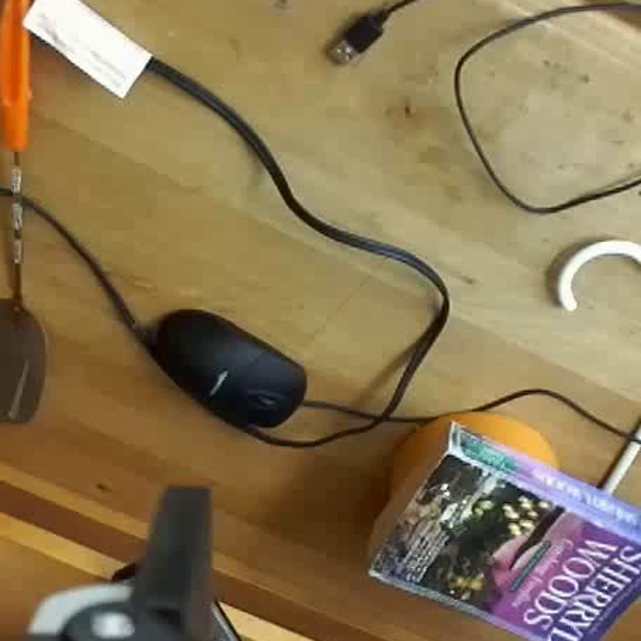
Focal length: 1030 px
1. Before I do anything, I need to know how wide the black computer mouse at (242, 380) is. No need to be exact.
2 inches
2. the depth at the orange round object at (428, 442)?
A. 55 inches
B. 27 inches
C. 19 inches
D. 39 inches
B
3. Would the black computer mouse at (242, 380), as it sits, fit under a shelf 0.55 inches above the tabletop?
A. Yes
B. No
B
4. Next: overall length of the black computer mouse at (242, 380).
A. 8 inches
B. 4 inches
B
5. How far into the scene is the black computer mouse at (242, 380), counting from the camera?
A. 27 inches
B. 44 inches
A
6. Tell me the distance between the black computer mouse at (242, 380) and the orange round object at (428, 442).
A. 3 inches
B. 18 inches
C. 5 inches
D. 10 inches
C
